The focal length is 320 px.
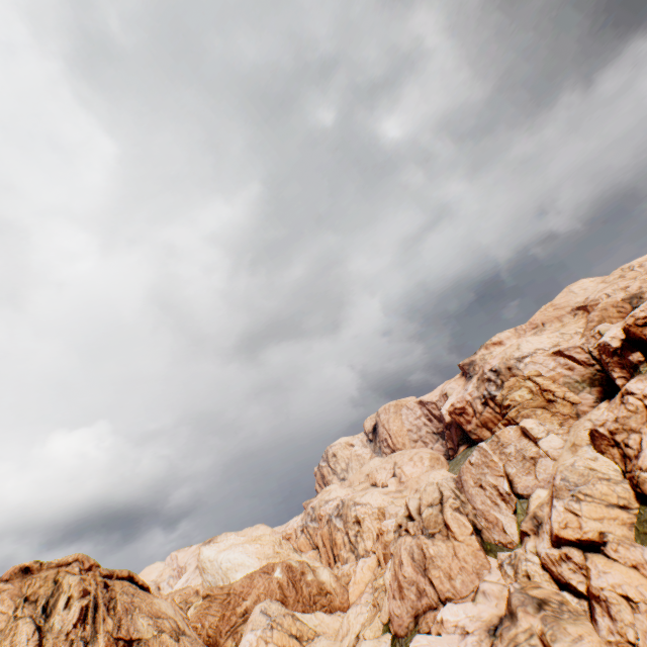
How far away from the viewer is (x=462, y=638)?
23.5 meters

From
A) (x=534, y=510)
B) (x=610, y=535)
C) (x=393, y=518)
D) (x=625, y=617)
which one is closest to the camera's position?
(x=625, y=617)

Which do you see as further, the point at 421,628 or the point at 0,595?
the point at 0,595

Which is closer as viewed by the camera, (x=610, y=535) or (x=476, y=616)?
(x=610, y=535)

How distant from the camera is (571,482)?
24672mm

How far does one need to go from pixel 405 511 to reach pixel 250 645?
2424cm

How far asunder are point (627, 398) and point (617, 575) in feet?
41.7

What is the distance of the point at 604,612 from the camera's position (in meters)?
19.5

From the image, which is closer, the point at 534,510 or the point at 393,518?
the point at 534,510

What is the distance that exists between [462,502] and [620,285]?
71.3m

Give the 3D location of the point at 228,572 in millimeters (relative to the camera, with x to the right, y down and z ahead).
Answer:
(-16764, 44197, 57375)

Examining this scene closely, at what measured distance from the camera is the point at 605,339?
97.6ft

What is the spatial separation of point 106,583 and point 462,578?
44026 millimetres

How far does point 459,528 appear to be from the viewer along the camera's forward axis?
30281mm

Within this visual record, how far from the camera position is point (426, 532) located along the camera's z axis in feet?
107

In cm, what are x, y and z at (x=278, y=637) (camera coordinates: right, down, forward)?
(-554, 3866, 3984)

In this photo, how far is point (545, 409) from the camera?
114 feet

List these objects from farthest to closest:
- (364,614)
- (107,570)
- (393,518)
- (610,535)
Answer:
(393,518)
(107,570)
(364,614)
(610,535)

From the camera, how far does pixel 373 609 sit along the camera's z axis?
119 ft

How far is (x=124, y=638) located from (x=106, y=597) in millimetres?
4751

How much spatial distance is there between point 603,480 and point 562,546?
5.60m

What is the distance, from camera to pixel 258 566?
190 ft

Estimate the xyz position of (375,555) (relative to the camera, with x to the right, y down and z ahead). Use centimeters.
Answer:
(976, 4348, 6062)
